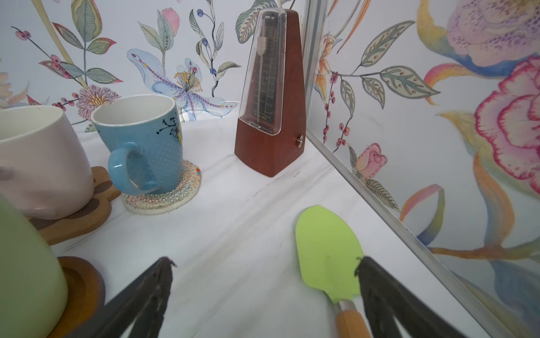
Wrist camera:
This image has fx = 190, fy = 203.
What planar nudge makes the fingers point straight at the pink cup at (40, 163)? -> 20.6 cm left; 0.4 cm up
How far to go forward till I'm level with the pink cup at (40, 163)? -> about 9.7 cm
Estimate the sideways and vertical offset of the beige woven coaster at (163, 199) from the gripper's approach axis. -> 12.8 cm left; 6.8 cm down
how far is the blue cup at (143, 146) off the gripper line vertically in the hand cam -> 1.0 cm up
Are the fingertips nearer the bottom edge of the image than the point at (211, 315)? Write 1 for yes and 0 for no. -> 0
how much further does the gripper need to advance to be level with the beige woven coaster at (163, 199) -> about 14.0 cm
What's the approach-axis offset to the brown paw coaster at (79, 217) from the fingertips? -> about 11.2 cm
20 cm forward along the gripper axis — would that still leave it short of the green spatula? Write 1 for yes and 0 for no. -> 0
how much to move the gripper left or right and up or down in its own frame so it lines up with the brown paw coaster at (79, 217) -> 21.5 cm left; 7.1 cm down
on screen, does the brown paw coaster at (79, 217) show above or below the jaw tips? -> above
